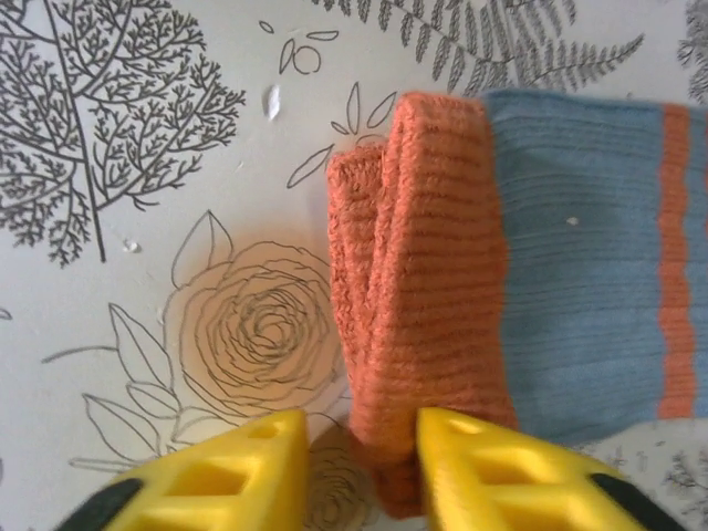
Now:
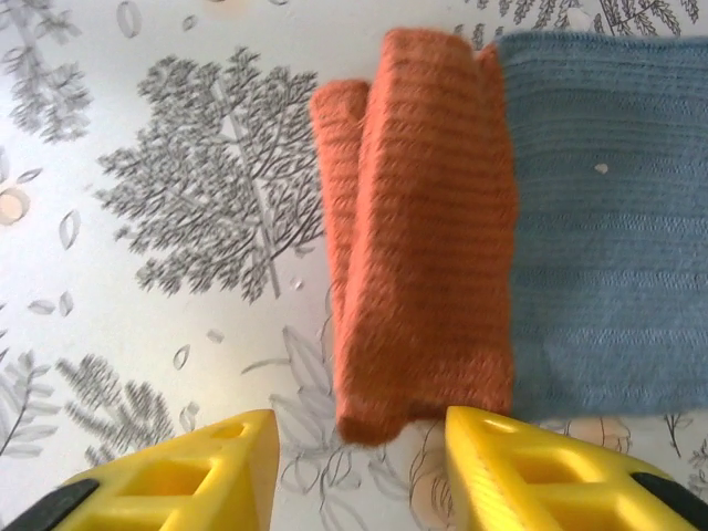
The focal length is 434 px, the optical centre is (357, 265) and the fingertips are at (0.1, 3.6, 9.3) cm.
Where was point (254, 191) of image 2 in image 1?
[77, 115]
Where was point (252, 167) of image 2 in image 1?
[75, 81]
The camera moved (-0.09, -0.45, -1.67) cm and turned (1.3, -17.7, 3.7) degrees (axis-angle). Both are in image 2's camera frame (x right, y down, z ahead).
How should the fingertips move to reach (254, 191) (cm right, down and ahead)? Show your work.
Same point in image 1: (77, 115)
Lens distortion: small
With the camera's turn undone = (77, 115) rotated by (-1.3, 17.7, -3.7) degrees = (234, 157)
Disparity in y = 157 − 191 = -34 px
Pixels from centre = 157 − 265 = -108 px
Depth = (focal length × move down − pixels from centre × move ahead) / disparity = (434 × (-0.45) − (-108) × (-1.67)) / (-34) = (-195.3 − 180.36) / (-34) = -375.66 / (-34) = 11.0 cm
Right of the camera = (x − centre x) × depth / focal length = (254 − 357) × 11.0 / 434 = -2.6 cm
Down from the camera = (y − centre y) × depth / focal length = (191 − 265) × 11.0 / 434 = -1.9 cm
Offset = (right, down, depth) − fingertips = (-2.6, -1.9, 11.0) − (0.1, 3.6, 9.3) = (-2.7, -5.5, 1.7) cm
Between the fingers? no
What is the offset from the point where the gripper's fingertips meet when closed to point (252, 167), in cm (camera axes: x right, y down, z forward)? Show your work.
Same point in image 1: (75, 81)
Lens distortion: small
With the camera's turn undone = (75, 81) rotated by (-1.3, 17.7, -3.7) degrees = (231, 128)
Disparity in y = 128 − 167 = -39 px
Pixels from centre = 128 − 265 = -137 px
Depth = (focal length × move down − pixels from centre × move ahead) / disparity = (434 × (-0.45) − (-137) × (-1.67)) / (-39) = (-195.3 − 228.79) / (-39) = -424.09 / (-39) = 10.9 cm
Right of the camera = (x − centre x) × depth / focal length = (252 − 357) × 10.9 / 434 = -2.6 cm
Down from the camera = (y − centre y) × depth / focal length = (167 − 265) × 10.9 / 434 = -2.5 cm
Offset = (right, down, depth) − fingertips = (-2.6, -2.5, 10.9) − (0.1, 3.6, 9.3) = (-2.7, -6.1, 1.6) cm
Between the fingers? no
